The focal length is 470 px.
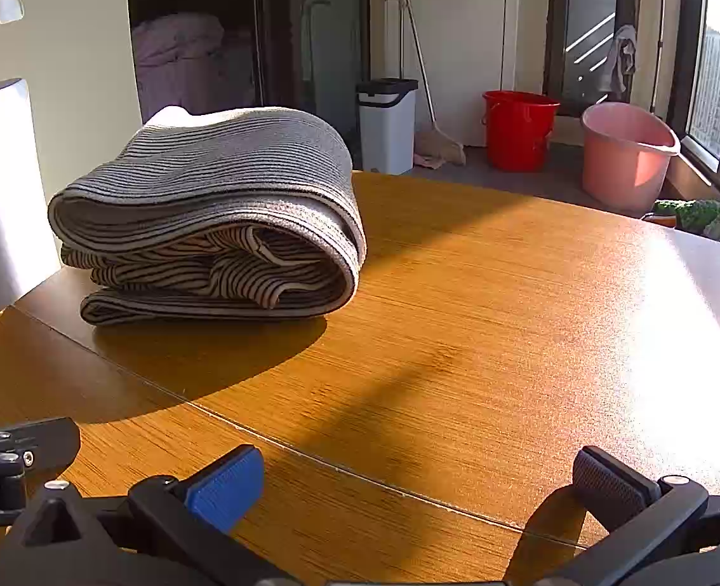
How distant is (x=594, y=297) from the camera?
0.223 m

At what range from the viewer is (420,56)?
2.008m

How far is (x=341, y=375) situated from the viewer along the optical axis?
187 mm

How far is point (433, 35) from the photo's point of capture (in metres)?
1.970

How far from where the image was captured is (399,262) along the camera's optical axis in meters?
0.263

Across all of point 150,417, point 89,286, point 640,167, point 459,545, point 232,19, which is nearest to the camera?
point 459,545

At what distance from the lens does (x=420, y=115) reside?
208.7cm

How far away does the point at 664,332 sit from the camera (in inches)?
7.67

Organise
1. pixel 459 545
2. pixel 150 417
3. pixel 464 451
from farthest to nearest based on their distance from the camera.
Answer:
pixel 150 417 > pixel 464 451 > pixel 459 545

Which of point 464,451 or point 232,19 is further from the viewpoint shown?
point 232,19

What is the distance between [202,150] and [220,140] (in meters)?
0.012

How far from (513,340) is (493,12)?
220.2cm

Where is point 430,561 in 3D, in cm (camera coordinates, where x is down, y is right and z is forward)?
(7.4, 1.8, 11.6)

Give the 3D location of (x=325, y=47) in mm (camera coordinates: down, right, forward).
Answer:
(-1116, -183, 1969)

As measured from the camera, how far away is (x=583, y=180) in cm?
174.8

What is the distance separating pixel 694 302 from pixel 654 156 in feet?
5.287

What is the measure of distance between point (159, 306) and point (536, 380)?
0.568 feet

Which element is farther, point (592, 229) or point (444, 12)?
point (444, 12)

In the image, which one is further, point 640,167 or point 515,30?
point 515,30

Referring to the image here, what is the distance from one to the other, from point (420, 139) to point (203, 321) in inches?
77.68

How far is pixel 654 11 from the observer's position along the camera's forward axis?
1614 millimetres

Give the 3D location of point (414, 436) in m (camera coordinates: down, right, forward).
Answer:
(0.049, 0.018, 0.157)

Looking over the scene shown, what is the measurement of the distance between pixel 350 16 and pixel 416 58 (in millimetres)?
380
